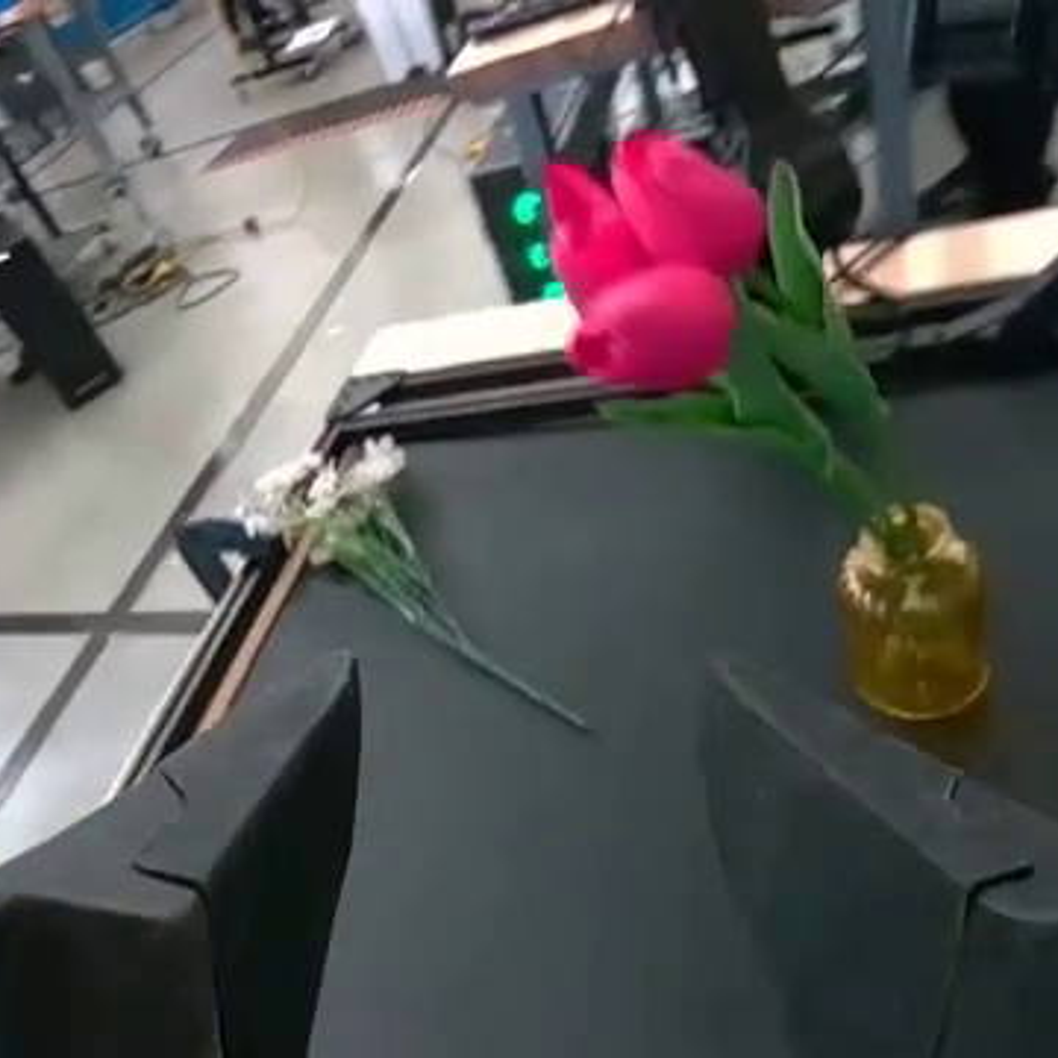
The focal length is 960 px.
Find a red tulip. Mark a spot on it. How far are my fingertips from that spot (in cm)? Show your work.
Where the fingertips would meet: at (541, 704), depth ≈ 11.0 cm
Red tulip: at (692, 204), depth ≈ 24.6 cm
Ahead = object depth - fingertip depth = 24.6 - 11.0 = 13.6 cm
Right of the fingertips ≈ 5.2 cm
Down from the fingertips ≈ -10.5 cm
Distance = sqrt(ahead^2 + right^2 + down^2) = sqrt(13.6^2 + 5.2^2 + (-10.5)^2) = 18.0 cm
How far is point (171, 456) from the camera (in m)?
2.948
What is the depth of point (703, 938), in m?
0.416
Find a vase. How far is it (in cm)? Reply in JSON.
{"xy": [912, 586], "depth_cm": 40.6}
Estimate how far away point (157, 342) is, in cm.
367.9
